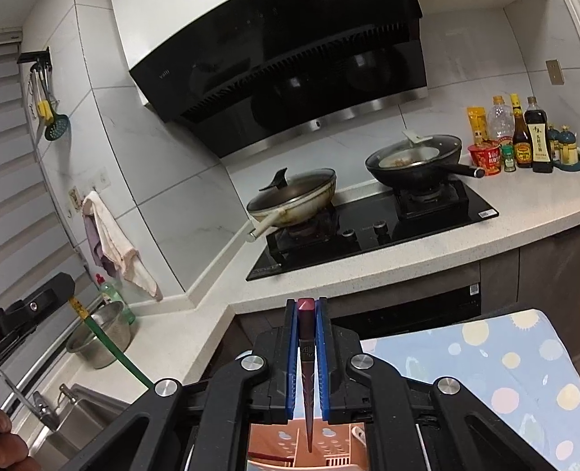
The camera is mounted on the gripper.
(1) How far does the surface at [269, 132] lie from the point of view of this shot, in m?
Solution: 1.052 m
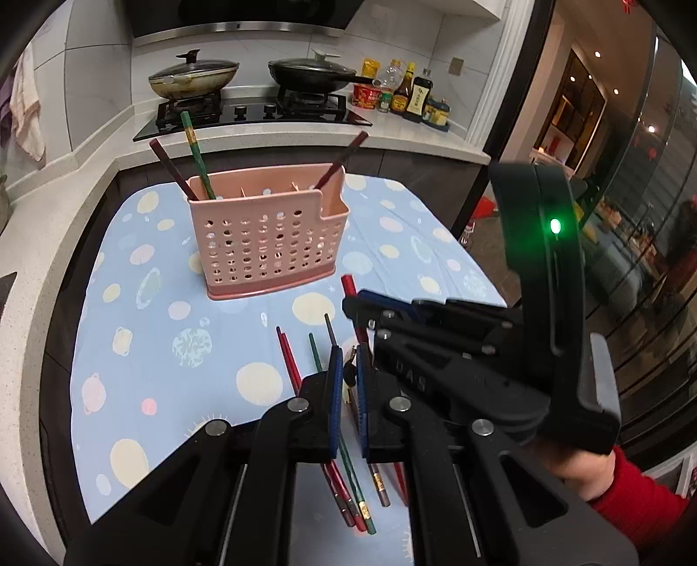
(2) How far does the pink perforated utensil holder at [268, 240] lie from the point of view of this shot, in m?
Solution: 0.284 m
